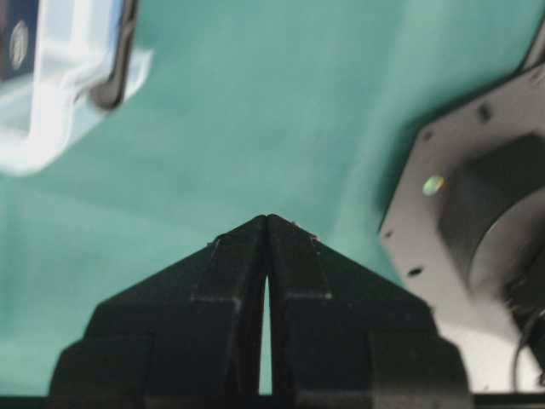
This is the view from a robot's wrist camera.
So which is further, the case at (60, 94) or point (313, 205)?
Looks like point (313, 205).

